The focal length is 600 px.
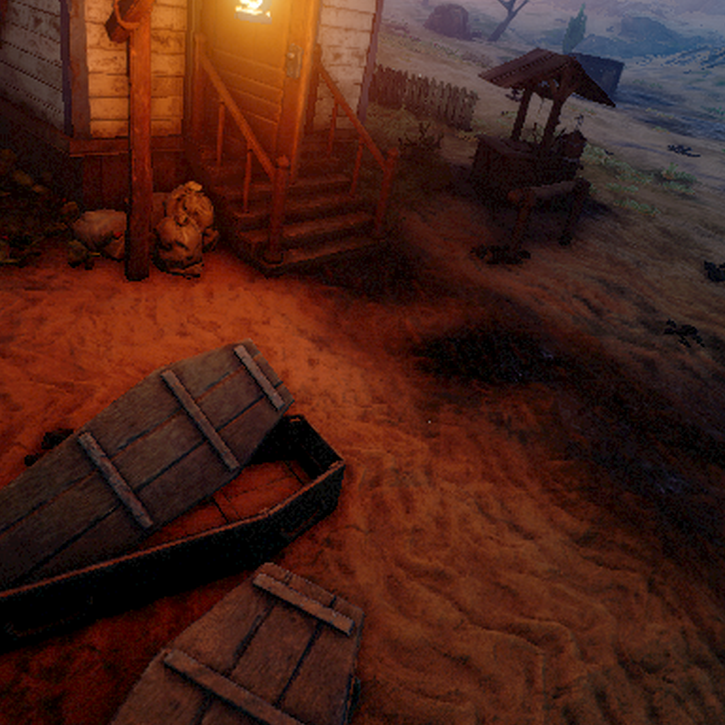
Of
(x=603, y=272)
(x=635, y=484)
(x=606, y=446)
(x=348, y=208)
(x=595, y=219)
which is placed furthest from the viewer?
(x=595, y=219)

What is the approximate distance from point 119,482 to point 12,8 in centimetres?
542

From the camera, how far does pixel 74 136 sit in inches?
215

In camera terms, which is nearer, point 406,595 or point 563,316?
point 406,595

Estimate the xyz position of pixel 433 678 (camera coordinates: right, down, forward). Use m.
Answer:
(0.31, 1.40, 2.84)

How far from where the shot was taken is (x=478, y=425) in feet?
14.8

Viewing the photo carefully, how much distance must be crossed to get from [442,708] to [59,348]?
3432mm

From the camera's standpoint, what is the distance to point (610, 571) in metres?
3.55

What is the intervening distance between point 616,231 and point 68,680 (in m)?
9.42

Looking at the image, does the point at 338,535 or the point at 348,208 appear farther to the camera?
the point at 348,208

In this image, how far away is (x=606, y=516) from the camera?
393 cm

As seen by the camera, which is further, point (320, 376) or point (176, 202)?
point (176, 202)

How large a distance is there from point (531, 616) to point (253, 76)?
497 centimetres

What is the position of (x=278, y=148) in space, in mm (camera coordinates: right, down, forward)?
(-802, -2048, 5555)

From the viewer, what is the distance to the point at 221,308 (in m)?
5.27

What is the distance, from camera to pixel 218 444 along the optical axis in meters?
3.28

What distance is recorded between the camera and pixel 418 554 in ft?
11.1

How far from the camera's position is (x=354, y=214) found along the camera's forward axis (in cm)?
715

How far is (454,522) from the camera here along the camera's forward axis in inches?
143

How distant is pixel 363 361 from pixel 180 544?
8.25 ft

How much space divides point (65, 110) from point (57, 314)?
2137 mm

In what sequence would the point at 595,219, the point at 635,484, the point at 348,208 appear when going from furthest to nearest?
the point at 595,219 > the point at 348,208 > the point at 635,484

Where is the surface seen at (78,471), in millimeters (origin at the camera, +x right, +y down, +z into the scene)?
(-1362, 507, 2902)
